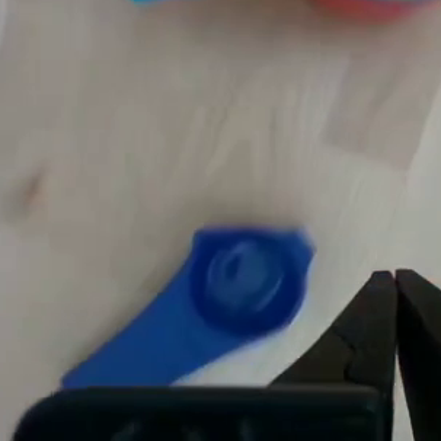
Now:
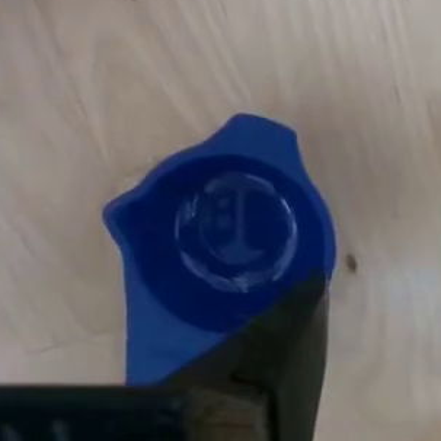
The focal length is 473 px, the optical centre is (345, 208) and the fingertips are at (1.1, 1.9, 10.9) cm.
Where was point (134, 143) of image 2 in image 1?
[223, 189]
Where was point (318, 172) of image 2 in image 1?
[313, 278]
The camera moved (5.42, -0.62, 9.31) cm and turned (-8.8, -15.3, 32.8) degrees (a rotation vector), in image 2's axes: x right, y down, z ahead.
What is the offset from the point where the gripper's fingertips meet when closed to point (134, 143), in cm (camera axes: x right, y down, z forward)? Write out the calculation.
Match in image 1: (223, 189)
Lens distortion: small
Corrected for the turn = (223, 189) rotated by (8.8, 15.3, -32.8) degrees = (334, 154)
Shift in x = 334 - 134 = 200 px
Pixels from centre = 334 - 345 = -11 px
Depth = (focal length · move right - pixels from centre · move ahead) / shift = (473 · 5.42 - (-11) · 9.31) / 200 = (2563.66 - (-102.41)) / 200 = 2666.07 / 200 = 13.3 cm
Right of the camera = (x - centre x) · depth / focal length = (134 - 345) · 13.3 / 473 = -5.9 cm
Down from the camera = (y - centre y) · depth / focal length = (143 - 208) · 13.3 / 473 = -1.8 cm
From the fingertips = (right, down, depth) - fingertips = (-5.9, -1.8, 13.3) - (1.1, 1.9, 10.9) = (-7.0, -3.7, 2.4) cm
If I closed now, would that point be between the fingertips? no
